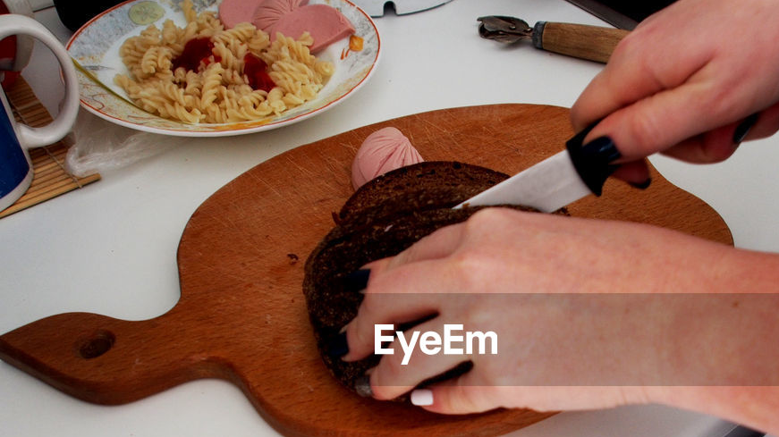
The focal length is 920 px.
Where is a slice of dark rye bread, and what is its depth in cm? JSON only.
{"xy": [381, 238], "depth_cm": 51.7}
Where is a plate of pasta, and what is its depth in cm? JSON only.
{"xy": [222, 56], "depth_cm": 66.0}
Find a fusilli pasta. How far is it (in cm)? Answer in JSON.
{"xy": [217, 71], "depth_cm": 64.4}
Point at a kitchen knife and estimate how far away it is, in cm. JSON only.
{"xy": [588, 166], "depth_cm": 48.0}
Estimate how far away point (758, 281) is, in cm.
39.4
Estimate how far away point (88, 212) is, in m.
0.608
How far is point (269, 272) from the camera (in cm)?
56.1
